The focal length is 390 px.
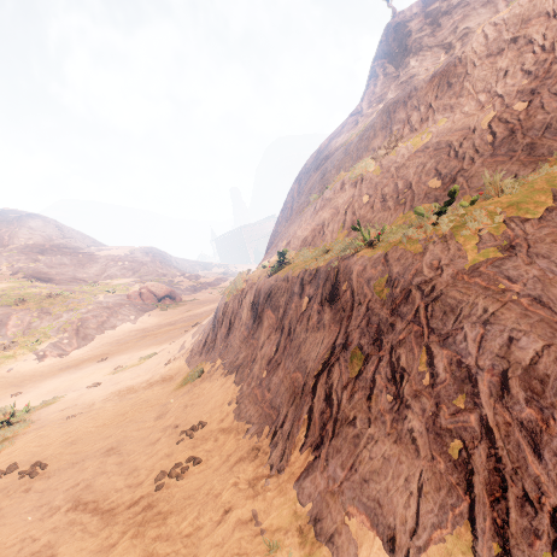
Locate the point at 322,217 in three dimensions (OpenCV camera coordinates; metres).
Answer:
(1.50, -2.05, 12.70)

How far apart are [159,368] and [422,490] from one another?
12084mm

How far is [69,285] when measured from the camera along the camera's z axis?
49838 mm

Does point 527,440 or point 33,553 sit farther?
point 33,553

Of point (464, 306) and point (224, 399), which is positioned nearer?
point (464, 306)

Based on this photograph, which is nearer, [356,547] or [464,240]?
[356,547]

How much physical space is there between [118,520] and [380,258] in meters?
5.39

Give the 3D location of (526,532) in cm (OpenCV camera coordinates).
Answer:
(185, 188, 285)

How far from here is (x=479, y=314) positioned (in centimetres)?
414

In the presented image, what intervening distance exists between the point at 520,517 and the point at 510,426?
666mm

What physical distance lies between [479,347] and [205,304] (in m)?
34.6

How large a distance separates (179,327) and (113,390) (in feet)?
39.4

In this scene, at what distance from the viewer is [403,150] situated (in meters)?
11.5

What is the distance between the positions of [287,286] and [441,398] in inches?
230

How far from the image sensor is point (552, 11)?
934 cm

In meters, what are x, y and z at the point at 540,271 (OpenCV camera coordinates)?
(2.98, -0.08, 4.23)

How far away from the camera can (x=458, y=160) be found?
867cm

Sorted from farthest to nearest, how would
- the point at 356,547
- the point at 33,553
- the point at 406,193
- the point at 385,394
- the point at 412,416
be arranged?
the point at 406,193 → the point at 33,553 → the point at 385,394 → the point at 412,416 → the point at 356,547

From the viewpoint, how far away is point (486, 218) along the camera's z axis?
515 cm

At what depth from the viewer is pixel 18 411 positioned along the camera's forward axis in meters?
14.4

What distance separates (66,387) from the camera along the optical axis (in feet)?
54.8

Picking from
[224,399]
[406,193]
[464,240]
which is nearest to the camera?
[464,240]

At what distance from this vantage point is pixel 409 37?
1265 inches
